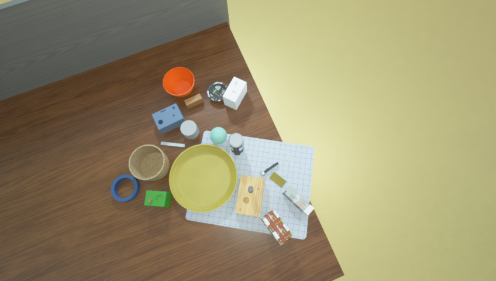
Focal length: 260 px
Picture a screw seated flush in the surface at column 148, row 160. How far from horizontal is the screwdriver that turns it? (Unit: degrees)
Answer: 90
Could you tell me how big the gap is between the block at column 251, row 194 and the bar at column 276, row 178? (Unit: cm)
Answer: 2
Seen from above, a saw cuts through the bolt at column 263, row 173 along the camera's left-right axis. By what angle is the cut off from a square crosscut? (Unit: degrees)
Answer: 58
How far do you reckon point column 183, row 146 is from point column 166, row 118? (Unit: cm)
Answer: 13
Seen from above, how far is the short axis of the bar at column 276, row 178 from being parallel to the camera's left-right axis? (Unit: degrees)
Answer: 49
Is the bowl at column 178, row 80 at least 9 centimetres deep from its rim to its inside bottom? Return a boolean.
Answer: false
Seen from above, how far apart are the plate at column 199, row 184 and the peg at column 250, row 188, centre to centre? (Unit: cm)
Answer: 19
